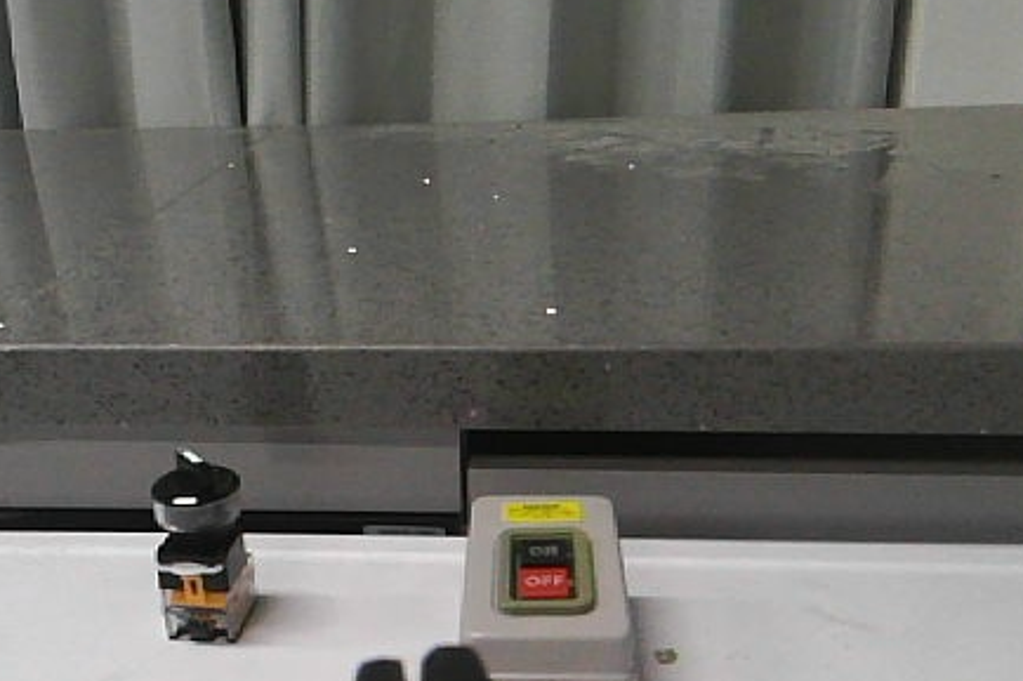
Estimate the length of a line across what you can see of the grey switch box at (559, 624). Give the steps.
Physical span ≈ 5.5 cm
Opposite edges: (463, 624), (630, 624)
Apparent span = 630 - 463 = 167 px
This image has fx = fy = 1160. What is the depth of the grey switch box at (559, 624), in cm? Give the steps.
Depth = focal length * physical span / apparent span = 1160 * 5.5 / 167 = 38.2 cm
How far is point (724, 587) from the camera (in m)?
0.49
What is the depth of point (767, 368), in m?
0.48
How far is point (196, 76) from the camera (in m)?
1.05
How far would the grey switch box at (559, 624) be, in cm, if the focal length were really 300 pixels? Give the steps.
Depth = focal length * physical span / apparent span = 300 * 5.5 / 167 = 9.9 cm
